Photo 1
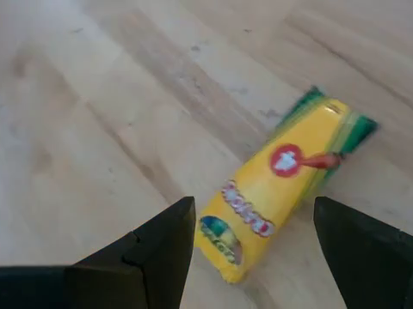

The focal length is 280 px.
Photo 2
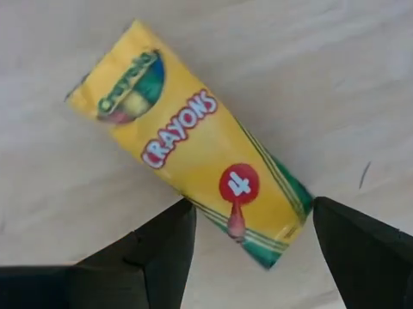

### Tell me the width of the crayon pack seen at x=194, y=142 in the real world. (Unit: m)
Approximately 0.033 metres

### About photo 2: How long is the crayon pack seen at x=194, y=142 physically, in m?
Approximately 0.092 metres

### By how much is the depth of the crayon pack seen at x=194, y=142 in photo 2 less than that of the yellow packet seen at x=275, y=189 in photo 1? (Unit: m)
0.021 metres

